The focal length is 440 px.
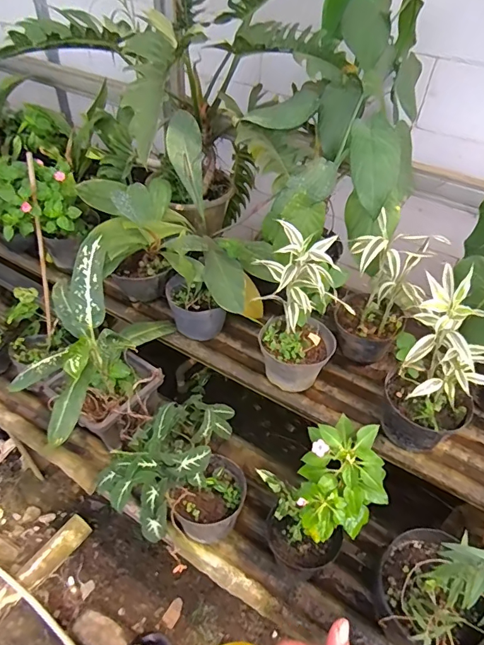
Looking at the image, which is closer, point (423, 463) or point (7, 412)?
point (423, 463)

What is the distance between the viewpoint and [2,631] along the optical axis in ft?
4.251

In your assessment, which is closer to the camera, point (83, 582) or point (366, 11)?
point (366, 11)

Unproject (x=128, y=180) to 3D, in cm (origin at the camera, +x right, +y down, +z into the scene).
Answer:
(-34.6, -43.3, 136.1)

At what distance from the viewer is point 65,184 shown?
4.164ft

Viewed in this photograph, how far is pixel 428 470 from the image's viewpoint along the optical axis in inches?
36.48

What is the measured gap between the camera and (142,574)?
4.813ft

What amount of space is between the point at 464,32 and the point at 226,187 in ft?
2.678

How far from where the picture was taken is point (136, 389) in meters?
1.200

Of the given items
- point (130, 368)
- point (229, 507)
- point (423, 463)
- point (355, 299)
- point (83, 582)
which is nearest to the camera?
point (423, 463)

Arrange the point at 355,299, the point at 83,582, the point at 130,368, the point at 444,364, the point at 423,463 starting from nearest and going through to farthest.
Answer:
1. the point at 444,364
2. the point at 423,463
3. the point at 355,299
4. the point at 130,368
5. the point at 83,582

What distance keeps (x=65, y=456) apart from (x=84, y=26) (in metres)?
1.102

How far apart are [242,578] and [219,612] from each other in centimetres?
49.3

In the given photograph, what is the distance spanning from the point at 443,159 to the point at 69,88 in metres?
1.741

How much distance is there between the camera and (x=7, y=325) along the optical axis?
5.131 ft

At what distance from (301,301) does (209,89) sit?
763mm

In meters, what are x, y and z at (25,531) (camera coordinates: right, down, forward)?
(-0.773, 0.752, 1.548)

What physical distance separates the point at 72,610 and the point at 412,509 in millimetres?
1228

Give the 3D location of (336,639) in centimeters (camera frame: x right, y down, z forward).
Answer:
(7.9, 26.4, 35.0)

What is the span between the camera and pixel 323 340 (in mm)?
1062

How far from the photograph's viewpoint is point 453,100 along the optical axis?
1371mm

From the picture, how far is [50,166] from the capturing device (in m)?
1.274

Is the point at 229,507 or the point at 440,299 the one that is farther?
the point at 229,507
